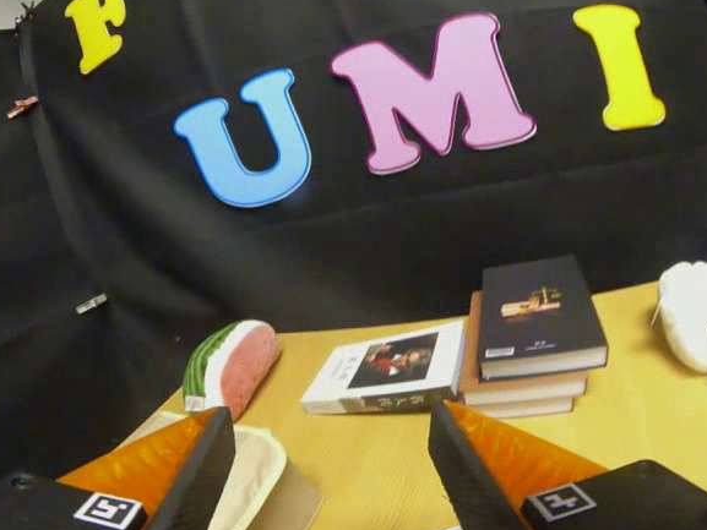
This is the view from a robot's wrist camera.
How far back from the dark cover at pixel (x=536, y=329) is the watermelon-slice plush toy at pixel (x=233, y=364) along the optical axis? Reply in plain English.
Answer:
Approximately 19.7 cm.
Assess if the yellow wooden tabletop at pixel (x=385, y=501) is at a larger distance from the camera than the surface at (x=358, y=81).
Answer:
no
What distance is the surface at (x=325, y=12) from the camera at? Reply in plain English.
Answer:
Roughly 68.7 cm from the viewpoint.
